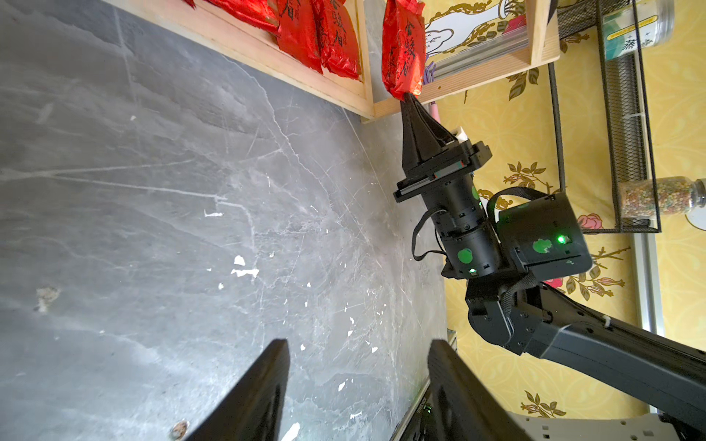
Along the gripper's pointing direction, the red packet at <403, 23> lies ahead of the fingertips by 24 centimeters.
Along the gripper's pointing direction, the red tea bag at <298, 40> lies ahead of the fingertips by 19 centimeters.
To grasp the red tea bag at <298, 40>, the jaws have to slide left.
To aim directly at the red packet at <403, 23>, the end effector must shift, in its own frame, up.
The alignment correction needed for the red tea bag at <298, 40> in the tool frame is 5 centimeters to the left and 12 centimeters up.
